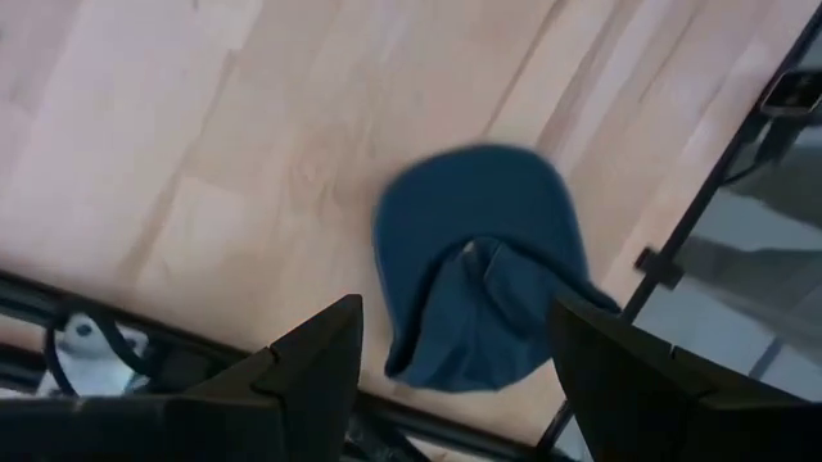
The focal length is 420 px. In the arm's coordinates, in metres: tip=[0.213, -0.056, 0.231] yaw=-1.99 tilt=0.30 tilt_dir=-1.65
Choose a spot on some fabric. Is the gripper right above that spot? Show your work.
Fabric: at (478, 241)
Where the gripper would land: (343, 188)
Gap right in the image ≈ 0.109 m
Gap up in the image ≈ -0.049 m
Image right, in the arm's axes = (cos(yaw), sin(yaw)) = (cos(-1.99), sin(-1.99)) = (-0.407, -0.913)
Image up, in the arm's axes = (-sin(yaw), cos(yaw)) = (0.913, -0.407)
Move = gap right × image right + gap up × image up = 0.109 × (-0.407, -0.913) + (-0.049) × (0.913, -0.407) = (-0.089, -0.080) m
Goal = tip + move = (0.213, -0.056) + (-0.089, -0.080) = (0.124, -0.136) m
Length of the move = √((-0.089)² + (-0.080)²) = 0.120 m
Lined up (within 0.02 m)? 0.120 ≥ 0.02, so no
